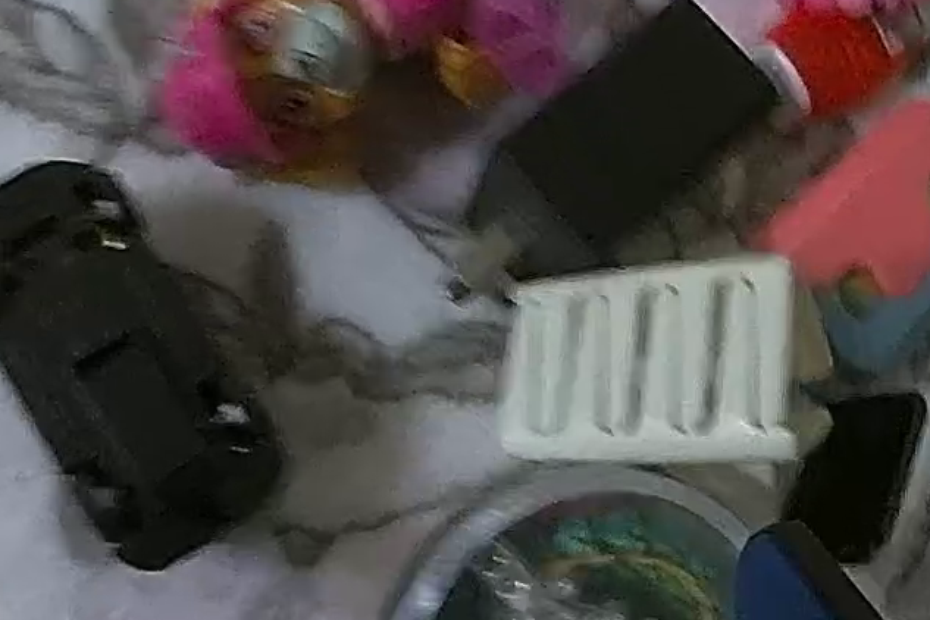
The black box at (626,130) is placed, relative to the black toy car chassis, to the right in this shot.
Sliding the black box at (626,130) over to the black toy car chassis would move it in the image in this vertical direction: down.
